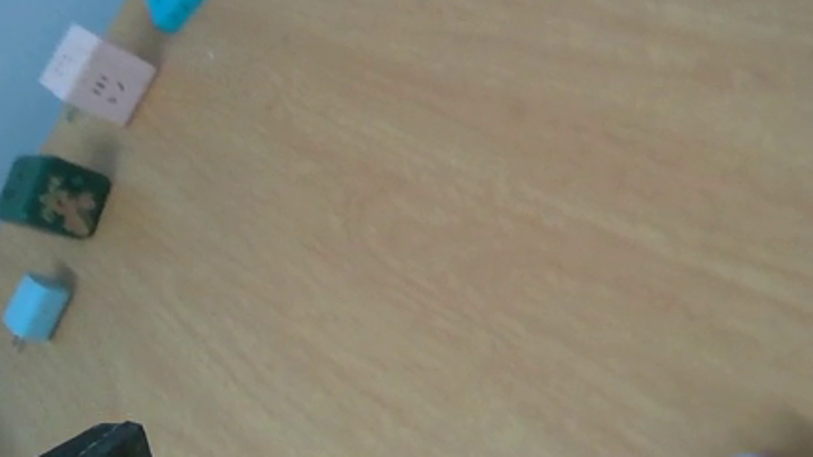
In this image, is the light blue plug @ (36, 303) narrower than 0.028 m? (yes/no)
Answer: No
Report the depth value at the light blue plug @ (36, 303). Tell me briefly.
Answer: Looking through the camera, the light blue plug @ (36, 303) is about 57 cm away.
